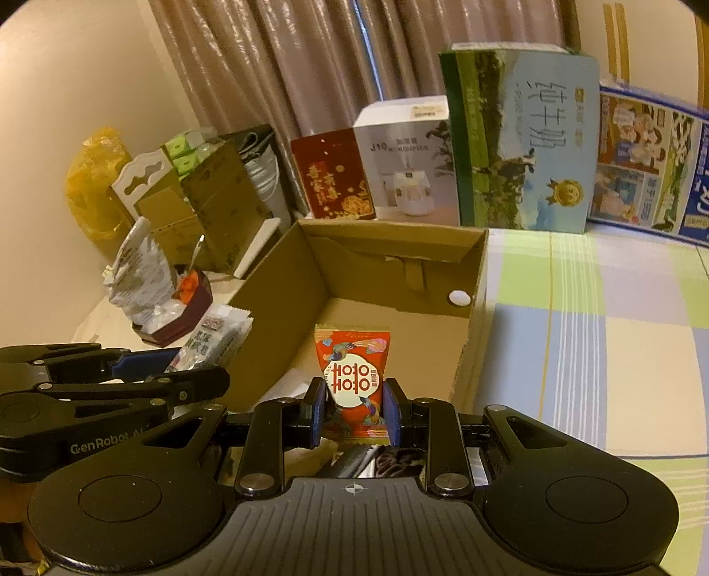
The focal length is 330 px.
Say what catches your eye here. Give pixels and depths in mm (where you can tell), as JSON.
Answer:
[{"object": "clear packet", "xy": [212, 336]}, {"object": "red candy packet", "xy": [353, 377], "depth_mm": 145}, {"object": "box", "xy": [477, 310]}]

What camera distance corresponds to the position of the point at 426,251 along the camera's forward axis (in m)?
0.318

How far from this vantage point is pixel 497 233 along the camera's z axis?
18.20 inches

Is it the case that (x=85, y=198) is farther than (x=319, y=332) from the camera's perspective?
Yes

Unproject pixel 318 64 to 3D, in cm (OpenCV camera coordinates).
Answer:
(-15.0, -103.2, 113.8)

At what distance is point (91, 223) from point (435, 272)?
144.9 cm

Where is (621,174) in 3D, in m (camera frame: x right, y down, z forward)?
(0.394, -0.194, 0.341)

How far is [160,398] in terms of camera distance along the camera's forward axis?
0.441 feet

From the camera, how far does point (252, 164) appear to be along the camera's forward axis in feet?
4.174

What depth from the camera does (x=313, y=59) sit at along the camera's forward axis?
1.119m

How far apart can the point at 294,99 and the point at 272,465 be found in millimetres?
1558

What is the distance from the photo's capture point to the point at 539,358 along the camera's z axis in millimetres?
317

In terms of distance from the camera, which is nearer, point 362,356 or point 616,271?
point 362,356

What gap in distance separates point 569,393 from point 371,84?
4.319ft

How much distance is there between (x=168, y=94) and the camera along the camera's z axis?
1.314 meters

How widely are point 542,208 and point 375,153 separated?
0.842ft

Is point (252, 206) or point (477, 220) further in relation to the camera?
point (252, 206)

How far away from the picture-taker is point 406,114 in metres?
0.396
